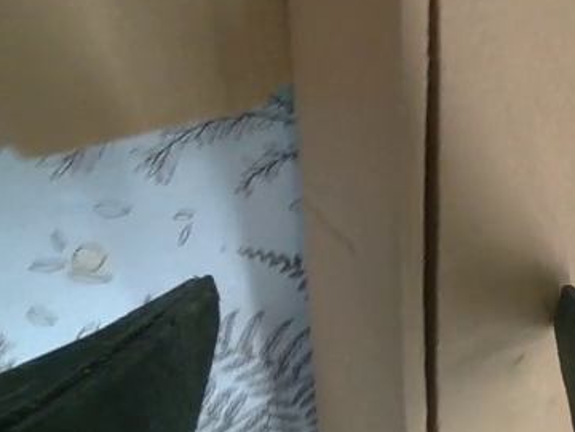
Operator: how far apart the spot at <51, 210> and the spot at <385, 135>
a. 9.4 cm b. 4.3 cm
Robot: a. 9.4 cm
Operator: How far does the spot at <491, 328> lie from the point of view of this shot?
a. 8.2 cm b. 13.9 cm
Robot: b. 13.9 cm
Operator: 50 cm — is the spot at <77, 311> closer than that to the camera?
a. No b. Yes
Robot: b. Yes
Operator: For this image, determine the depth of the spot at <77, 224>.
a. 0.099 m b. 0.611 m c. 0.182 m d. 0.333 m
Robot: c. 0.182 m
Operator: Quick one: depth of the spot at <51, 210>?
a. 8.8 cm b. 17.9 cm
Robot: b. 17.9 cm
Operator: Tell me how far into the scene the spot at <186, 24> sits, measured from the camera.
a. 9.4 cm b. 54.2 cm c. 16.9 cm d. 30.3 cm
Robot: c. 16.9 cm
